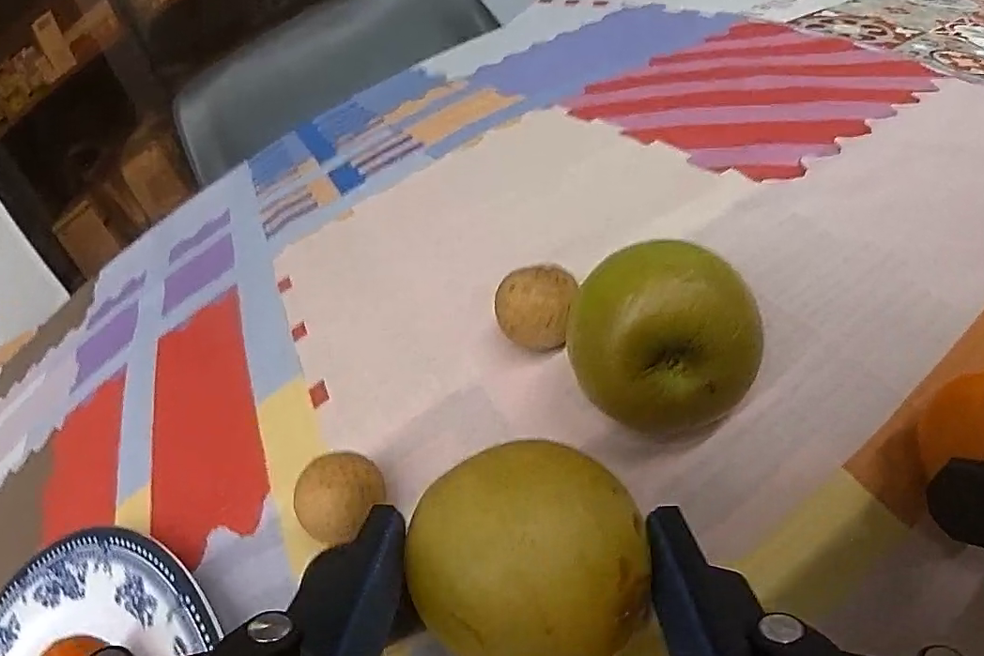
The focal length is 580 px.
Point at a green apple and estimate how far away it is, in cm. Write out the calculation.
Position in the image: (663, 325)
Edges: (633, 244), (694, 427)
Span in pixels = √((694 - 633)² + (427 - 244)²) = 193 px
Actual span ≈ 4.5 cm
Distance = focal length · actual span / span in pixels = 580 · 4.5 / 193 = 13.5 cm
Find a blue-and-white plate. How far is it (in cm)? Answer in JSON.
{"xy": [105, 584], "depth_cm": 16.0}
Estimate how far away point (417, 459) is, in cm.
17.2
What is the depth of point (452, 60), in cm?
49.1
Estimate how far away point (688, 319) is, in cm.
12.3
